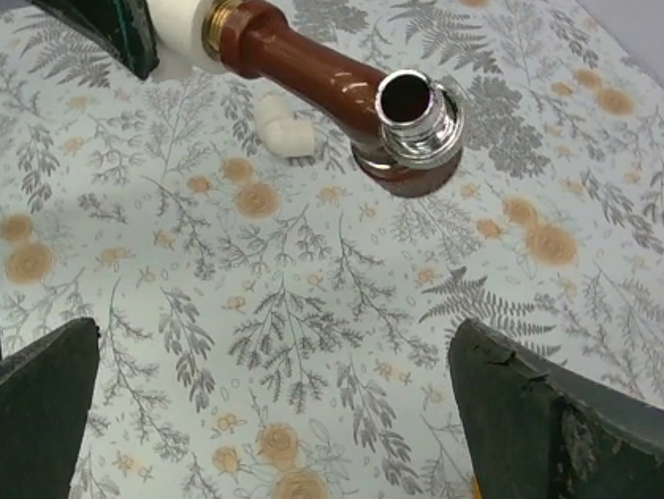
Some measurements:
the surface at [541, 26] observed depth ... 74.9 centimeters
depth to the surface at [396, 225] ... 55.9 centimeters
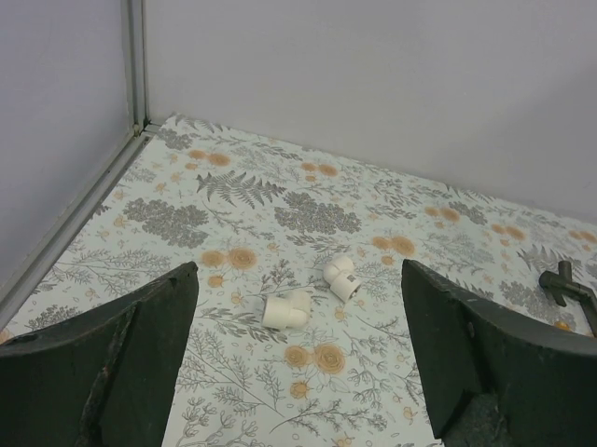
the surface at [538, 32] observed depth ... 61.4 centimeters
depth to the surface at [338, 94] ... 70.5 centimeters
